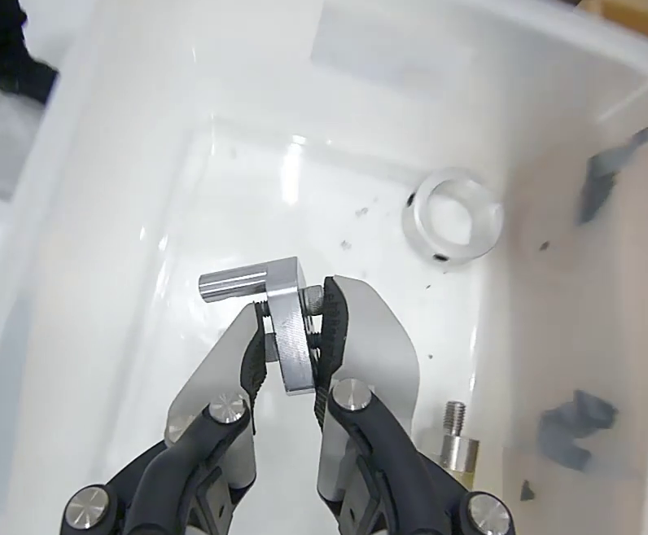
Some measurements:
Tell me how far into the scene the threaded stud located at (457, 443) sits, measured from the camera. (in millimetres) 169 mm
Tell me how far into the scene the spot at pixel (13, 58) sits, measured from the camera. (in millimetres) 799 mm
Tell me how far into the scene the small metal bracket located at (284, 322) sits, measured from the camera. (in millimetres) 115 mm
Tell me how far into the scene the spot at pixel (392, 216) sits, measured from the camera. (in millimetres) 208 mm
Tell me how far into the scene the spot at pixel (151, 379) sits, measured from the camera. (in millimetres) 170 mm
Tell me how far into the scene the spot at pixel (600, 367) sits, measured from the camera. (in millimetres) 137 mm
